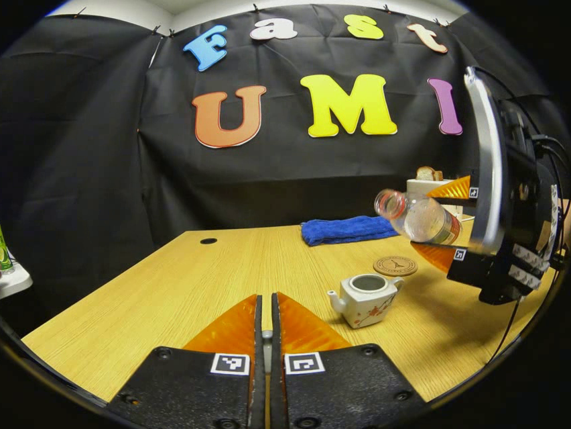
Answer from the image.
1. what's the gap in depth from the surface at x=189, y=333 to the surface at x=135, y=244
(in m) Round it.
0.50 m
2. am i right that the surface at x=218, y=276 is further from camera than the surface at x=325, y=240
No
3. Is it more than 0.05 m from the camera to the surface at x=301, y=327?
Yes
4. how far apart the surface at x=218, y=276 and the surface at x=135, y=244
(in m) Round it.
0.59 m
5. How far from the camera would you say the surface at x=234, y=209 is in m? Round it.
0.78 m
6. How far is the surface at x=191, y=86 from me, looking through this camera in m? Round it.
0.71 m
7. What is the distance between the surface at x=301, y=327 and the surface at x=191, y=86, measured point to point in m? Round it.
1.01 m
